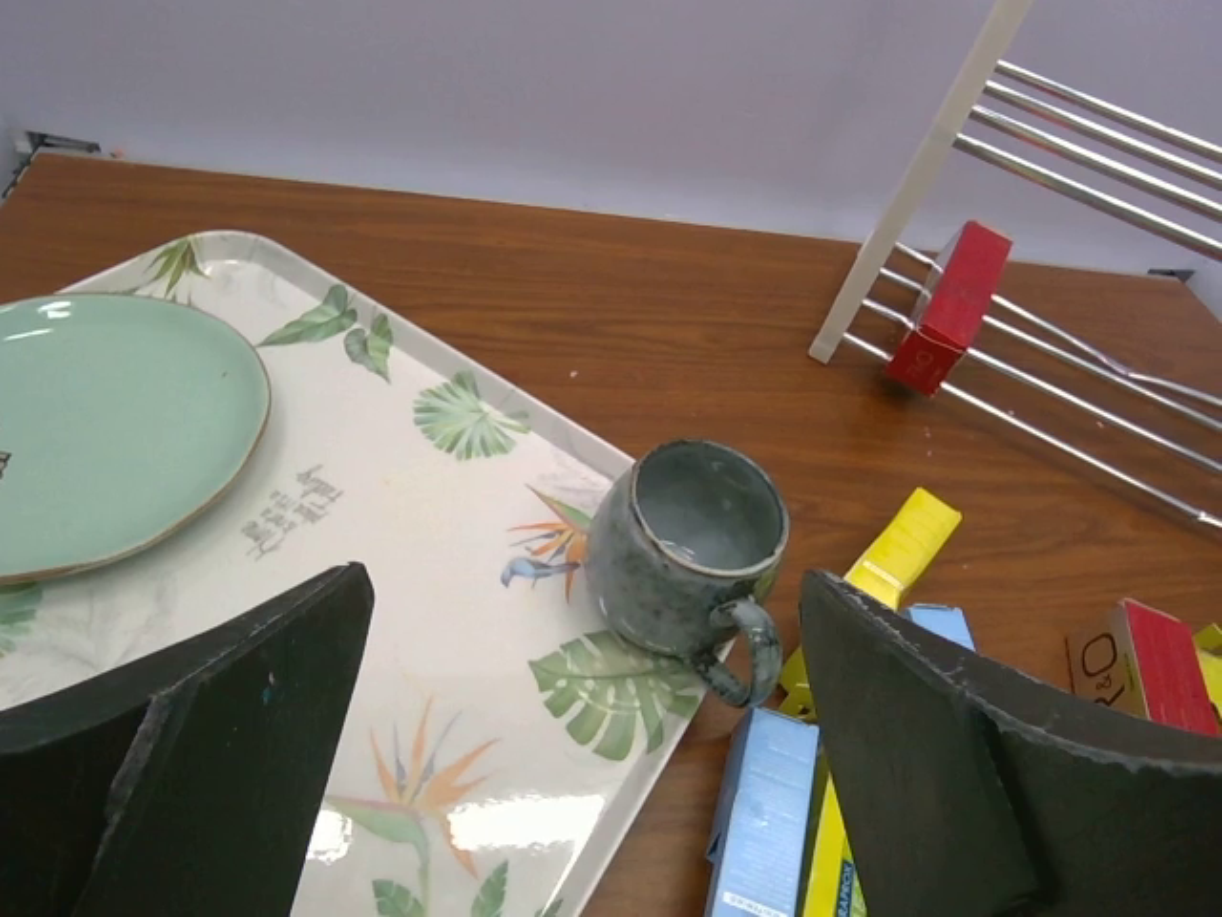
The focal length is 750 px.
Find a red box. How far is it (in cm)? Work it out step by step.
Position in the image: (957, 295)
Edge pixels: (921, 295), (982, 322)
Apparent size = sqrt((982 - 921)**2 + (322 - 295)**2) = 67 px
Physical size ~ 4.7 cm
Distance from the camera = focal length * physical size / apparent size = 750 * 4.7 / 67 = 52.6 cm
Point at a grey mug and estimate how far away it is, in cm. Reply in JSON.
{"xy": [690, 533], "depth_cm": 41.6}
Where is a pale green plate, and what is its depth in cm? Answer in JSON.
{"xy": [134, 396], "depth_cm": 41.2}
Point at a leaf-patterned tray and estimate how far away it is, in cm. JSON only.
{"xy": [510, 734], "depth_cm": 34.9}
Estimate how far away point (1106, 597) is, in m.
0.493
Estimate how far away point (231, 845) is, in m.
0.095
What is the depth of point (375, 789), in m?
0.321
